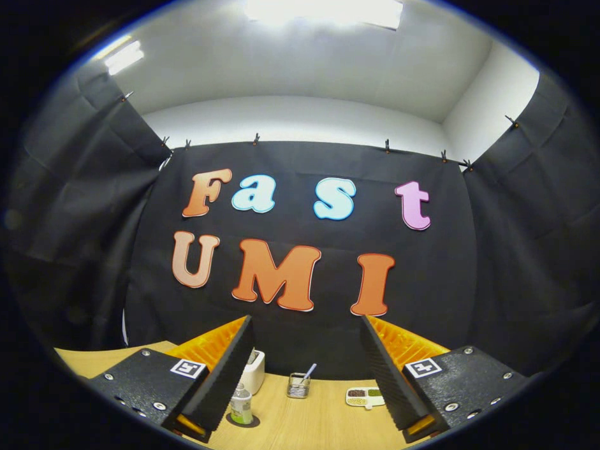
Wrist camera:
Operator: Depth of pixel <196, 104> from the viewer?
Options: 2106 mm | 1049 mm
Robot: 2106 mm
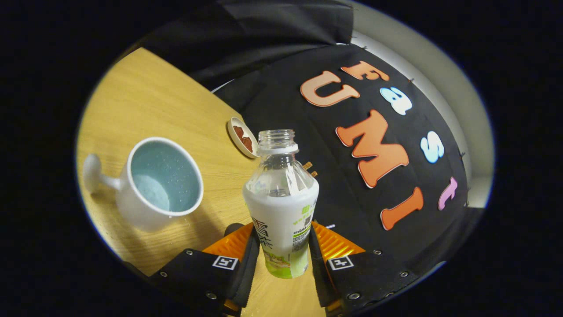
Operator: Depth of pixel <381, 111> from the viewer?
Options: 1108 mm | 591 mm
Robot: 591 mm
